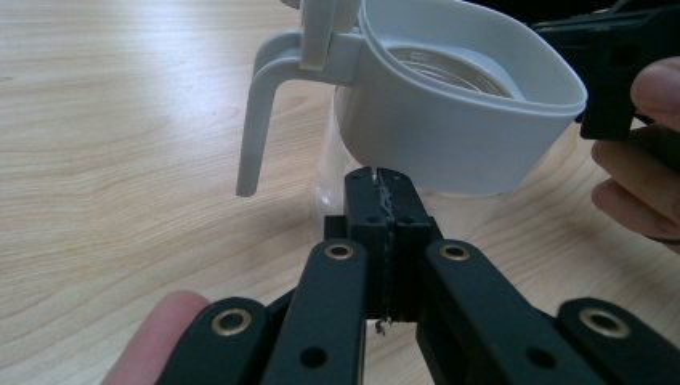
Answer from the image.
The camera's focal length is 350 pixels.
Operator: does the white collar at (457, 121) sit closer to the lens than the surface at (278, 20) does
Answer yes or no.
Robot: Yes.
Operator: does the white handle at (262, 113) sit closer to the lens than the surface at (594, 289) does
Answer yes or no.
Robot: Yes.
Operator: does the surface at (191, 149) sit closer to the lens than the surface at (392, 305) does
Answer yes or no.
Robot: No.
